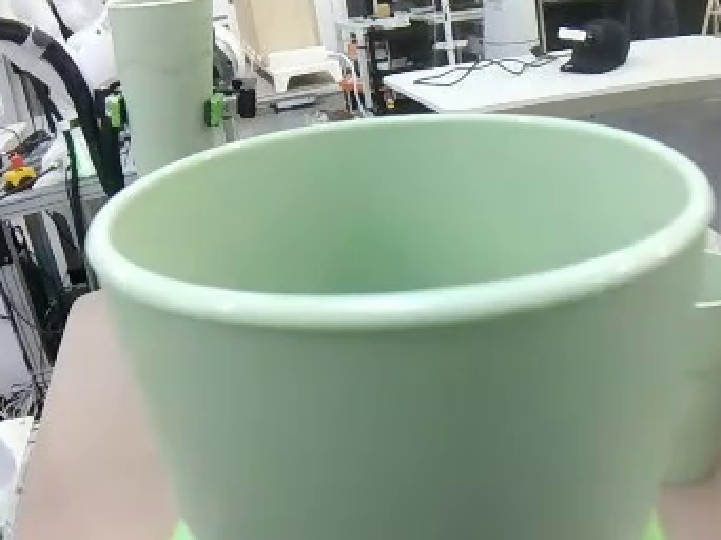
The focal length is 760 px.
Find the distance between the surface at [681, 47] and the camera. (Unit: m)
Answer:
2.208
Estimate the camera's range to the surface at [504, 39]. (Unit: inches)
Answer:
190.2
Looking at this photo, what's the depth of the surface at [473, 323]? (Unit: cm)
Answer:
6.2
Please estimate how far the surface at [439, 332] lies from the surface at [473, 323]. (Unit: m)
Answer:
0.003
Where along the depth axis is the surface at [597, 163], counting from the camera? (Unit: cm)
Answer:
10.6
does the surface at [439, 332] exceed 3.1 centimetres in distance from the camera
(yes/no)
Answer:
Yes
